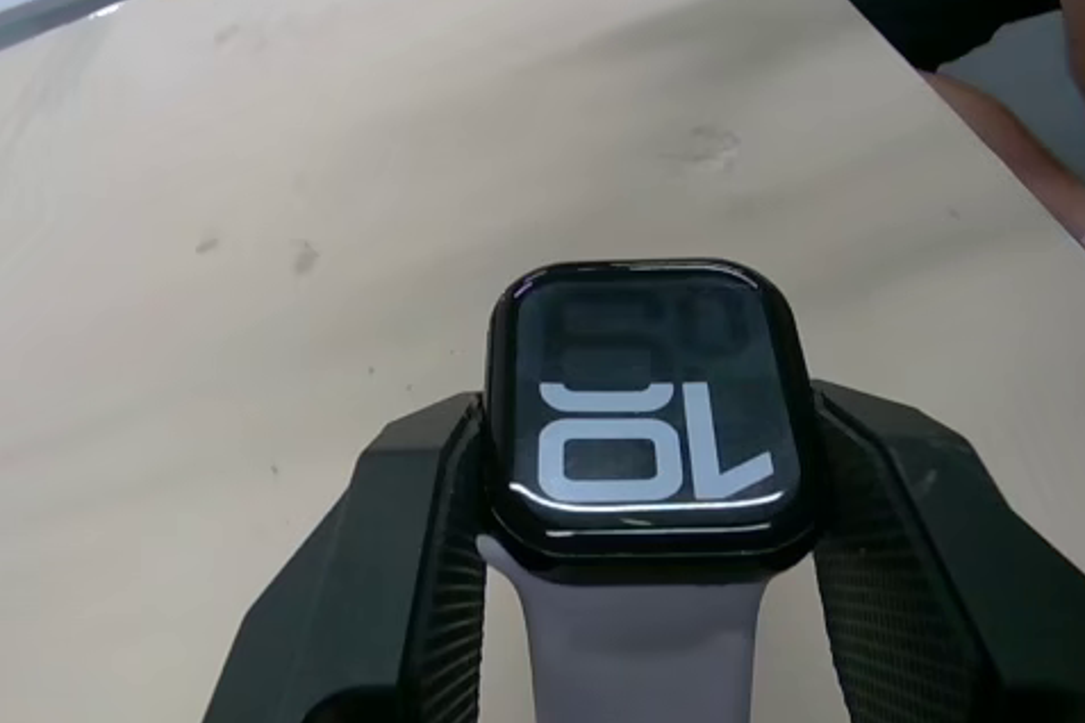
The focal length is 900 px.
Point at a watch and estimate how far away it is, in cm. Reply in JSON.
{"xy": [656, 478], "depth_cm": 8.4}
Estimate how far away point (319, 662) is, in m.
0.06
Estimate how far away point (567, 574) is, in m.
0.08
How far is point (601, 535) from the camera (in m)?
0.08
